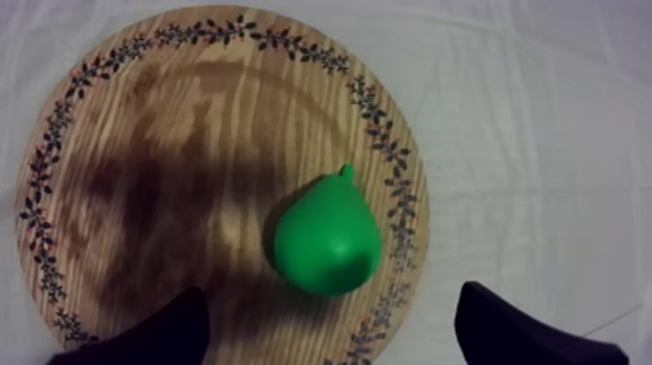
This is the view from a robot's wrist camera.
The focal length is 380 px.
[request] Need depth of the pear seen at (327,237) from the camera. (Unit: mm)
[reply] 238mm from the camera.
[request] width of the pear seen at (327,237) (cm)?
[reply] Best guess: 7.4cm.
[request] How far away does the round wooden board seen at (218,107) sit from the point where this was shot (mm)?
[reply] Looks like 286mm.
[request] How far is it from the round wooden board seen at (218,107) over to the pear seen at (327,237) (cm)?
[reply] Roughly 13.7cm in a straight line.
